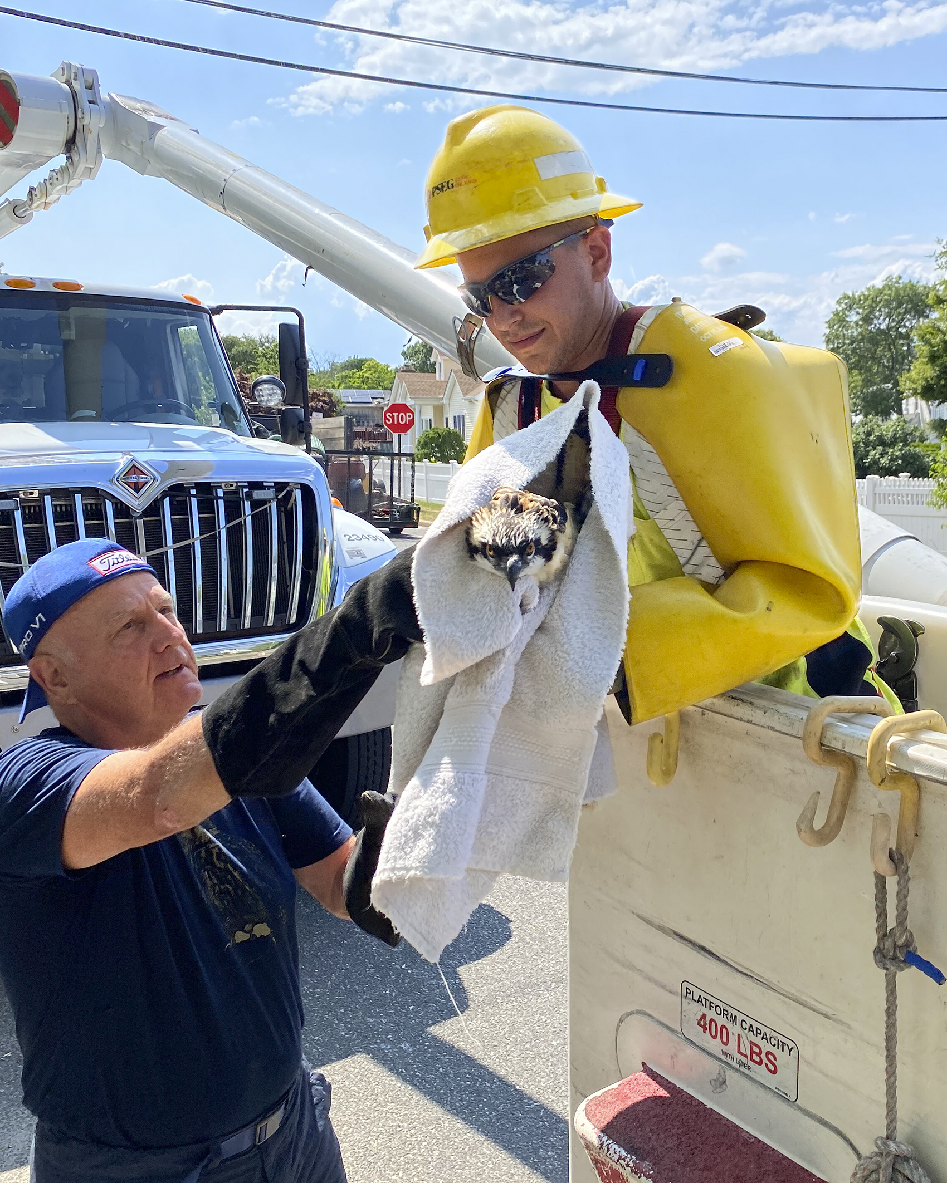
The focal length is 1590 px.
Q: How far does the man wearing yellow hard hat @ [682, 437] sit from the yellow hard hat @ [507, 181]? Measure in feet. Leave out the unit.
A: 1.4
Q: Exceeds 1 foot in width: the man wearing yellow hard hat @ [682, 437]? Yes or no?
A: yes
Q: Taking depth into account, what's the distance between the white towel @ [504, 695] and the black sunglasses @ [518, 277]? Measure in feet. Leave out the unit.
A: 2.3
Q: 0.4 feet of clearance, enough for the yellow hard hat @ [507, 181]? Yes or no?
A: no
